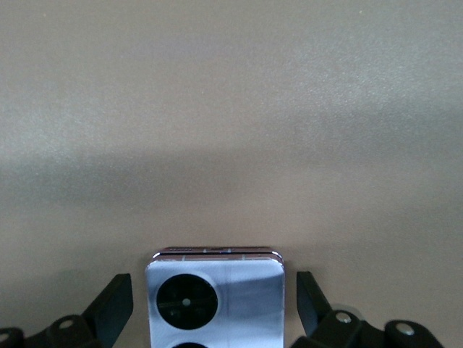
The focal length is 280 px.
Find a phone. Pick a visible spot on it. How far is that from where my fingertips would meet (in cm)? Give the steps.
Where the fingertips would meet: at (214, 277), depth ≈ 16.4 cm
Phone: at (215, 297), depth ≈ 14.2 cm
Ahead = object depth - fingertip depth = 14.2 - 16.4 = -2.2 cm
Right of the fingertips ≈ 0.2 cm
Down from the fingertips ≈ 0.2 cm
Distance = √(ahead² + right² + down²) = √((-2.2)² + 0.2² + 0.2²) = 2.2 cm
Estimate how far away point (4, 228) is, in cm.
15.7
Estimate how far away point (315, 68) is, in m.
0.144
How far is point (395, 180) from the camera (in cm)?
15.1
